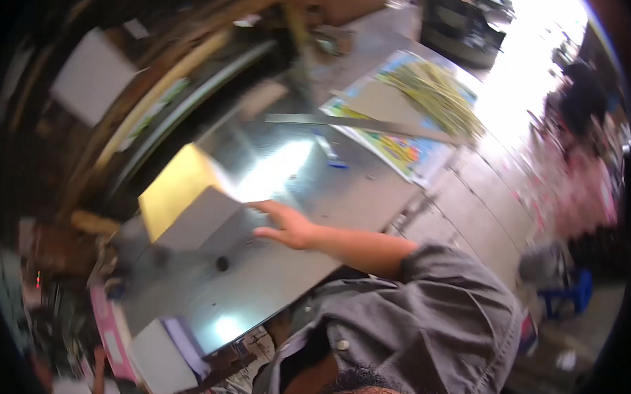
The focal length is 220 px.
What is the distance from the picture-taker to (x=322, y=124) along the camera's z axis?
574 mm

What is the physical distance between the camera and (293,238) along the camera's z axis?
1.325 ft

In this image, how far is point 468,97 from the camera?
0.48 meters

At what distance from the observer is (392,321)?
19.2 centimetres

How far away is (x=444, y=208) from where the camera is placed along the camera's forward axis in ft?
3.60

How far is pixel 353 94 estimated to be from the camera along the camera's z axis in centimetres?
56.7

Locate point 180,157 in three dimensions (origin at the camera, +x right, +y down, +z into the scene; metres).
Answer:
(-0.328, -0.097, 0.445)

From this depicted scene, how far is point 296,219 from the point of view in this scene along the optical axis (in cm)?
44.2

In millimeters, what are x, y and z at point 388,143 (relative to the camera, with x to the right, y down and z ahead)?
(188, -136, 517)

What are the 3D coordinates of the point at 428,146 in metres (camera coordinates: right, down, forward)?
(0.289, -0.128, 0.484)

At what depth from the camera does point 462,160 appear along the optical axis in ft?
3.76

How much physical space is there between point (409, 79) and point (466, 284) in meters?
0.58

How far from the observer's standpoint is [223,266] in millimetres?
501

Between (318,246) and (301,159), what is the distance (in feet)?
1.96
